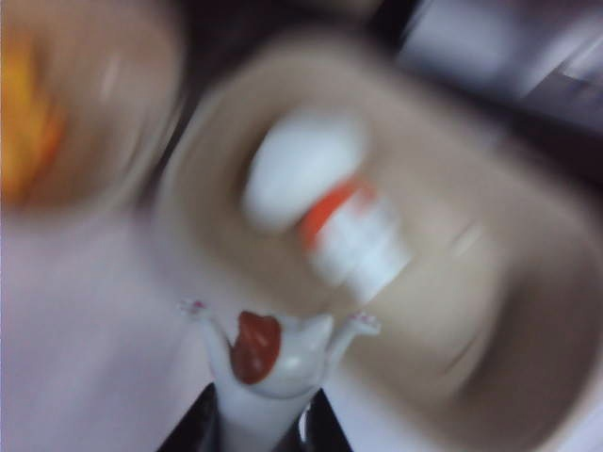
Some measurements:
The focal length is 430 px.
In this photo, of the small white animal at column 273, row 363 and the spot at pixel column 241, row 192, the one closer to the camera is the small white animal at column 273, row 363.
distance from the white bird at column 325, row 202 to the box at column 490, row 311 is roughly 9.5cm
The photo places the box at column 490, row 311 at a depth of 20.6cm.
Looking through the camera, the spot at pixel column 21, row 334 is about 20.3cm away.
